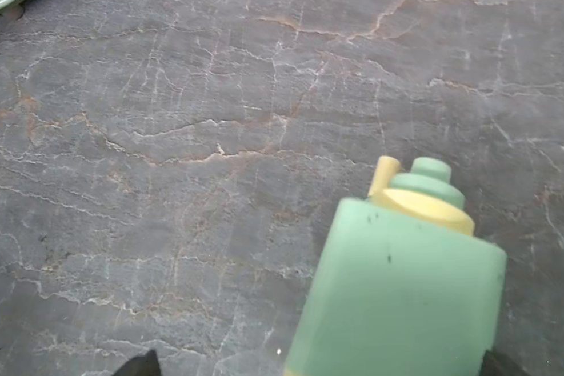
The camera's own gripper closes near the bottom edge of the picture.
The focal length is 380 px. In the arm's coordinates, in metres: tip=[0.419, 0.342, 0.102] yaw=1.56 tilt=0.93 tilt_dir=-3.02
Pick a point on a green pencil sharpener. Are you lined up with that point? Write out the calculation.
Green pencil sharpener: at (396, 324)
Going straight down, the gripper lands at: (327, 371)
Offset right in the picture ≈ 0.018 m
Offset up in the picture ≈ 0.011 m
Picture right, in the arm's axes = (cos(yaw), sin(yaw)) = (cos(1.56), sin(1.56)) = (0.011, 1.000)
Picture up, in the arm's axes = (-sin(yaw), cos(yaw)) = (-1.000, 0.011)
Move = offset right × picture right + offset up × picture up = 0.018 × (0.011, 1.000) + 0.011 × (-1.000, 0.011) = (-0.011, 0.018) m
Target = tip + move = (0.419, 0.342) + (-0.011, 0.018) = (0.408, 0.360) m
Length of the move = √((-0.011)² + 0.018²) = 0.021 m
Lined up (within 0.02 m)? 0.021 ≥ 0.02, so no
